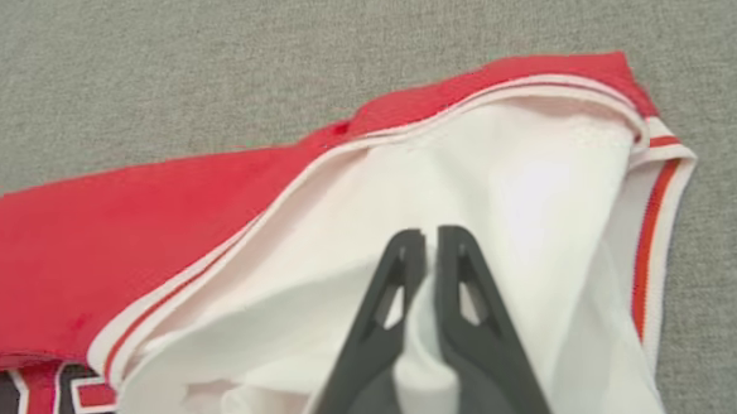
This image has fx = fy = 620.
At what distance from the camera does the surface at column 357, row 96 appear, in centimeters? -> 22.3 centimeters
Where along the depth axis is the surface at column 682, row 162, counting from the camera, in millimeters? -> 174 millimeters
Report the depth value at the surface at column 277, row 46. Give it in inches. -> 9.8 inches
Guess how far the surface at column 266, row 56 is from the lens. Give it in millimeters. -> 248 millimeters
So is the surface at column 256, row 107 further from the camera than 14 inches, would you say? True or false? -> false
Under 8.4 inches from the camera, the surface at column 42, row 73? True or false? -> false
